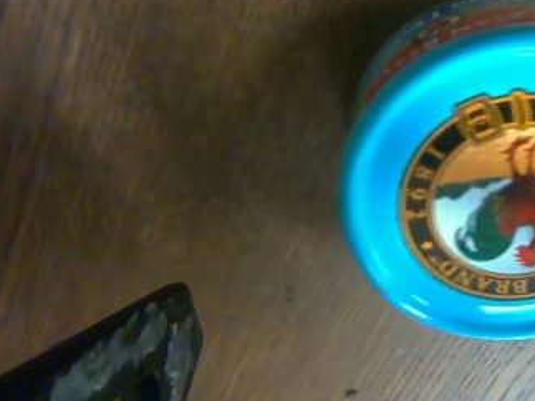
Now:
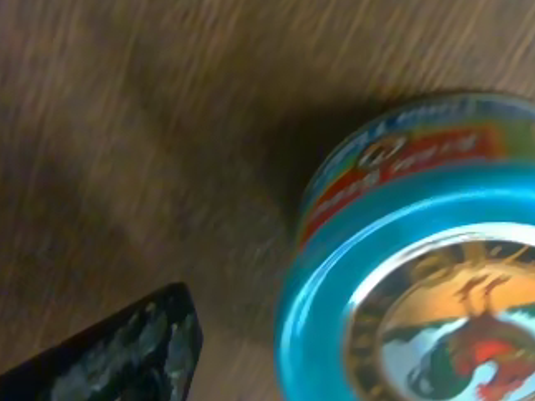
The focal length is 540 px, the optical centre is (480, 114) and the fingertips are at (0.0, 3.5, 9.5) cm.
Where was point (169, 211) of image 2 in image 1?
[241, 95]
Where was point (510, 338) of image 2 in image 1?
out of view
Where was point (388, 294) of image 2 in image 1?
[442, 149]
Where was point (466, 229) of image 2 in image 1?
[516, 87]
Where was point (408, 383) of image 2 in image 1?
[456, 240]
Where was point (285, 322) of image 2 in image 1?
[352, 170]
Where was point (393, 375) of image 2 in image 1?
[443, 231]
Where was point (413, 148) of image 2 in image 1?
[467, 21]
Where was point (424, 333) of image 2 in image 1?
[472, 191]
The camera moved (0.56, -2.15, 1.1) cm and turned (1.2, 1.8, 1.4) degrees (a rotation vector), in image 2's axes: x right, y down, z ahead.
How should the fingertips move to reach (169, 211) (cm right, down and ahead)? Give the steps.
In image 1: (241, 95)
Lens distortion: small
Without the rotation = (241, 95) rotated by (-1.2, -1.8, -1.4) degrees = (220, 112)
Shift in y = 112 − 211 = -99 px
Pixels from centre = 112 − 114 = -2 px
Depth = (focal length × move down − pixels from centre × move ahead) ÷ shift = (540 × (-2.15) − (-2) × 1.1) ÷ (-99) = (-1161 − (-2.2)) ÷ (-99) = -1158.8 ÷ (-99) = 11.7 cm
Right of the camera = (x − centre x) × depth ÷ focal length = (169 − 480) × 11.7 ÷ 540 = -6.7 cm
Down from the camera = (y − centre y) × depth ÷ focal length = (211 − 114) × 11.7 ÷ 540 = 2.1 cm
From the fingertips = (right, down, depth) − fingertips = (-6.7, 2.1, 11.7) − (0.0, 3.5, 9.5) = (-6.7, -1.4, 2.2) cm
If I closed now, would that point be between the fingertips? no
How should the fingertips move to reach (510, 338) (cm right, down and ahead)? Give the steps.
In image 1: out of view, so can't triangulate
Estimated depth ≈ 9.9 cm
Right of the camera = (x − centre x) × depth ÷ focal length = (510 − 480) × 9.9 ÷ 540 = 0.6 cm
Down from the camera = (y − centre y) × depth ÷ focal length = (338 − 114) × 9.9 ÷ 540 = 4.1 cm
From the fingertips = (right, down, depth) − fingertips = (0.6, 4.1, 9.9) − (0.0, 3.5, 9.5) = (0.6, 0.6, 0.4) cm
If I closed now, would that point be between the fingertips? yes
